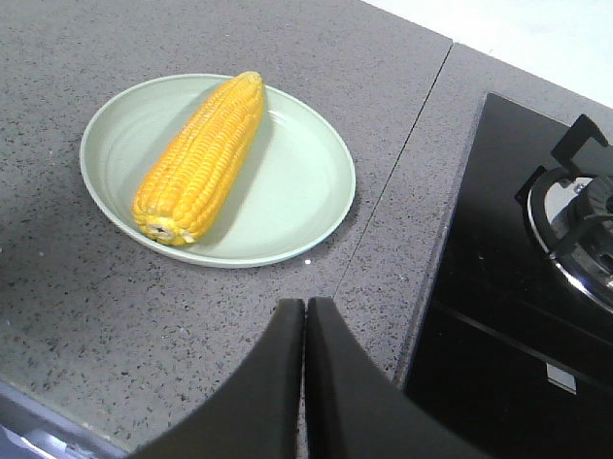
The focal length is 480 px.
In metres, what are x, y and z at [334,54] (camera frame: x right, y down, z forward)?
(0.030, -0.188, 0.512)

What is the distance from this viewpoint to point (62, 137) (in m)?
0.342

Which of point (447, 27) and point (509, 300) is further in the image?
point (447, 27)

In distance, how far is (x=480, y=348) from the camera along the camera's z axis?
1.032 ft

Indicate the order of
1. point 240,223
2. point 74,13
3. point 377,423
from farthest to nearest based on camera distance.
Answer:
point 74,13 → point 240,223 → point 377,423

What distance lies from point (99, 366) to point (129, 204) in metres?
0.109

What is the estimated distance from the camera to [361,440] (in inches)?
2.48

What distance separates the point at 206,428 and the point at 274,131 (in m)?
0.350

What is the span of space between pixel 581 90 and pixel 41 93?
0.596 m

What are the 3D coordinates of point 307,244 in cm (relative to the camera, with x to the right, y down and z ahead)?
(0.1, 1.0, 32.0)

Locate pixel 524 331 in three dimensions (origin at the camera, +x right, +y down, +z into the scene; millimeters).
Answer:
(149, 70, 332)

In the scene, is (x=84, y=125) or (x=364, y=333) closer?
(x=364, y=333)

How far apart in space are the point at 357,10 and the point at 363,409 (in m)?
0.604

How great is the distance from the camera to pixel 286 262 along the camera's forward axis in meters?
0.321

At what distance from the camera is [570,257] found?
0.381m

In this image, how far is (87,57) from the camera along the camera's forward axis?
40.4 cm

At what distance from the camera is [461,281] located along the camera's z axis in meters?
0.347

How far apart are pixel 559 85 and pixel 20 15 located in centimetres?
58.8

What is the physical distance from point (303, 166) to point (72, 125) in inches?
6.80

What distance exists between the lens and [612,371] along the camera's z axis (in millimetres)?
328

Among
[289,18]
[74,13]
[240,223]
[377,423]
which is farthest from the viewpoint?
[289,18]

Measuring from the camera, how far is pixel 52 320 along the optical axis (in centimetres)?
26.1

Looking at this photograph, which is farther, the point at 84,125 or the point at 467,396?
the point at 84,125
